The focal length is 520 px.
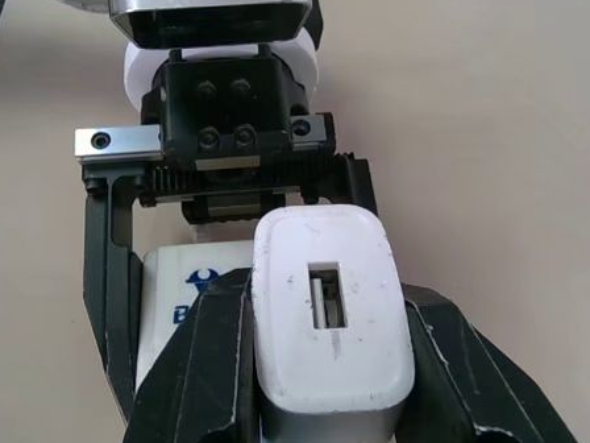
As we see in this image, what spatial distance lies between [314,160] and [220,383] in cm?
11.0

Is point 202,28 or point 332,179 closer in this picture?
point 202,28

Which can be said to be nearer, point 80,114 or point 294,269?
point 294,269

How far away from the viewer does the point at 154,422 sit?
5.8 cm

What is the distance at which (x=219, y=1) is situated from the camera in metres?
0.100

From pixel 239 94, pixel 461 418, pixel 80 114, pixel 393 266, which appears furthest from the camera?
pixel 80 114

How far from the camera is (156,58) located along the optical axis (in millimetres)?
161

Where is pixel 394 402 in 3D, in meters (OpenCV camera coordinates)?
(0.013, 0.024, 0.069)

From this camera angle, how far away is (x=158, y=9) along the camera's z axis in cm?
9.9

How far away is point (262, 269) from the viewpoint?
81mm

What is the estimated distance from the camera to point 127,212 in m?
0.157

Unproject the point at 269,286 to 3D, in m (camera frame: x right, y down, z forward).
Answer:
(-0.004, 0.010, 0.079)

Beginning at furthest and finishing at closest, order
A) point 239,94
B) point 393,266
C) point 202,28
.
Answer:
point 239,94
point 202,28
point 393,266

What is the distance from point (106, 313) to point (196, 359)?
8.4 cm

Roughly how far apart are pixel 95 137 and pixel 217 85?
39mm

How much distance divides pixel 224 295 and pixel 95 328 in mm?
75

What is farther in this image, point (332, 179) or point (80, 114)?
point (80, 114)

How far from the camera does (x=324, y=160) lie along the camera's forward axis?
0.166 metres

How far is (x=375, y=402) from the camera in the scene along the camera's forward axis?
0.069 m

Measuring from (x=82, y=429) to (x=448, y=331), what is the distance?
129mm

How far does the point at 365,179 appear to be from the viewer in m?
0.166

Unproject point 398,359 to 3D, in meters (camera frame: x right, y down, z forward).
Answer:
(0.014, 0.019, 0.072)

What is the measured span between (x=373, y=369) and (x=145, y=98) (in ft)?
0.422
